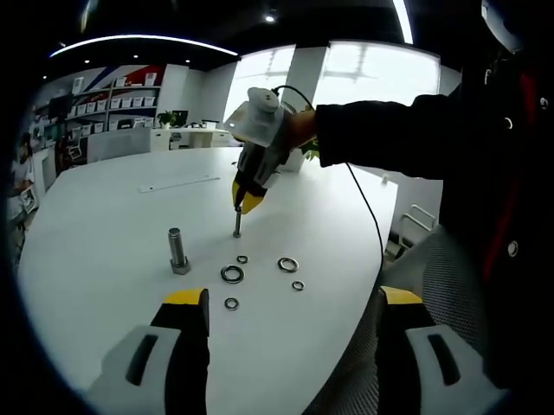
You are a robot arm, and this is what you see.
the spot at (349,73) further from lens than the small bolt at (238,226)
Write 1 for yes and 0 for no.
1
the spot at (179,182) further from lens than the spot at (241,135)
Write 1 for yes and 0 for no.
1
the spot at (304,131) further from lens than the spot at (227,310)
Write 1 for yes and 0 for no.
1
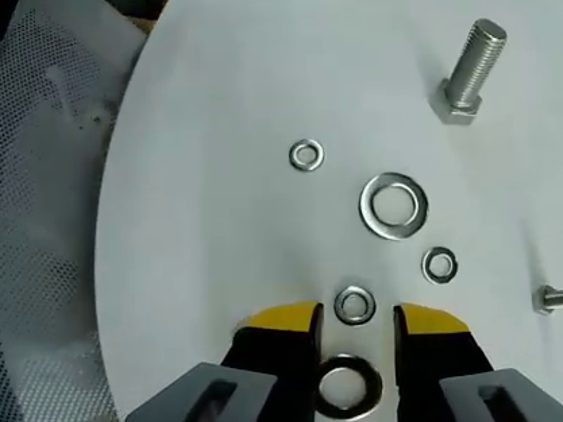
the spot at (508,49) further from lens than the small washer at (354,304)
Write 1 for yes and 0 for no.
1
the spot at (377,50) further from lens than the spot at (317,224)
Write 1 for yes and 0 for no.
1
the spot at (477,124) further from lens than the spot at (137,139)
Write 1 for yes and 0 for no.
0
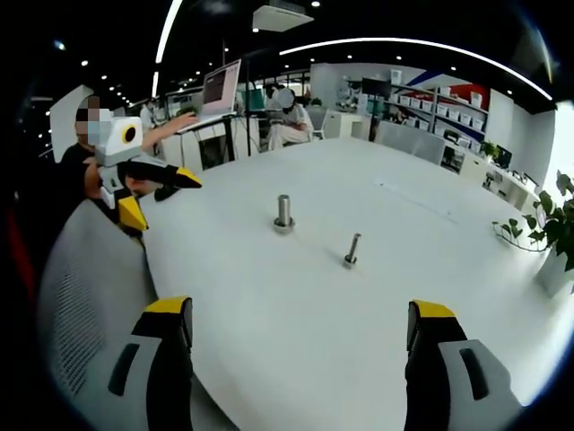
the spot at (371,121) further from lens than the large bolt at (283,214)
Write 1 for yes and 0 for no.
1
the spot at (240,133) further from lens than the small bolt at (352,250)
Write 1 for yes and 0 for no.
1
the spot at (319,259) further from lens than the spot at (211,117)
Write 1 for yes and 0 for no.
0
